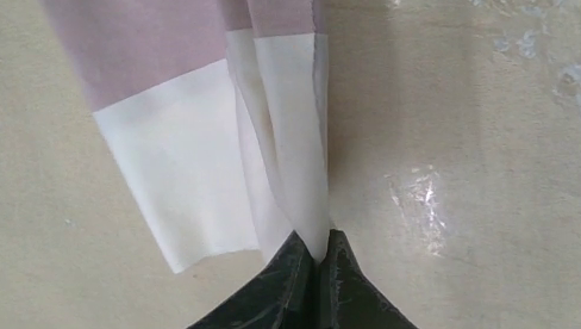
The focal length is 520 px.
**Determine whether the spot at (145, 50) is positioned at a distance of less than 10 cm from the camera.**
no

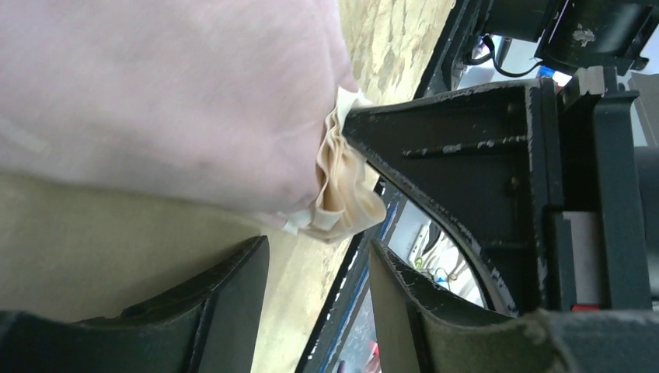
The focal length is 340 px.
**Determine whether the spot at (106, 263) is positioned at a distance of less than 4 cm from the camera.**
no

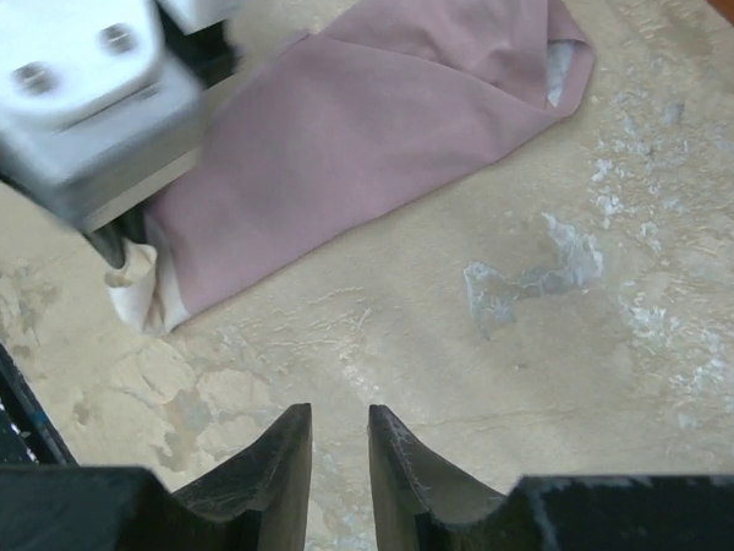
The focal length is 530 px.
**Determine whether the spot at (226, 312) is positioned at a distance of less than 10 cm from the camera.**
no

